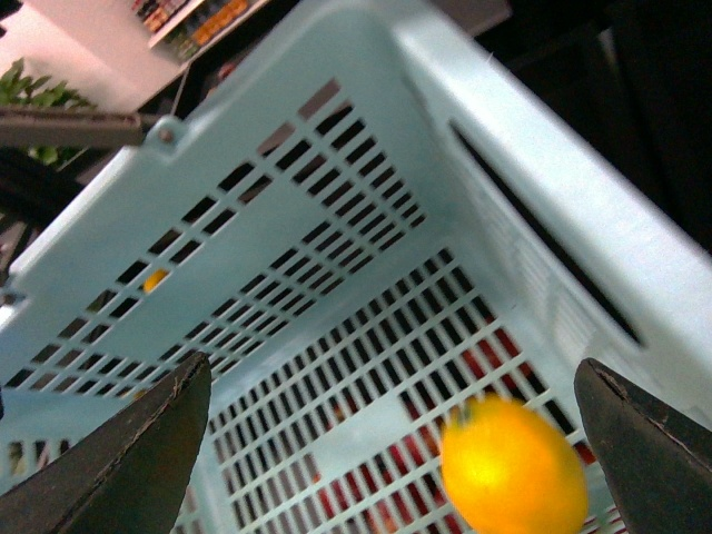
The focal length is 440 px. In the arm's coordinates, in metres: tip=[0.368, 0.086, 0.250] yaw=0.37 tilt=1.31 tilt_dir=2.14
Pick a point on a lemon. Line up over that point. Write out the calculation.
Lemon: at (514, 467)
Going straight down, the gripper lands at: (590, 524)
Gap right in the picture ≈ -0.023 m
Gap up in the picture ≈ 0.025 m
Picture right, in the arm's axes = (cos(yaw), sin(yaw)) = (cos(0.37), sin(0.37)) = (0.932, 0.362)
Picture up, in the arm's axes = (-sin(yaw), cos(yaw)) = (-0.362, 0.932)
Move = gap right × picture right + gap up × picture up = -0.023 × (0.932, 0.362) + 0.025 × (-0.362, 0.932) = (-0.030, 0.015) m
Goal = tip + move = (0.368, 0.086) + (-0.030, 0.015) = (0.338, 0.101) m
Length of the move = √((-0.030)² + 0.015²) = 0.034 m
Already lined up (within 0.02 m)? 0.034 ≥ 0.02, so no
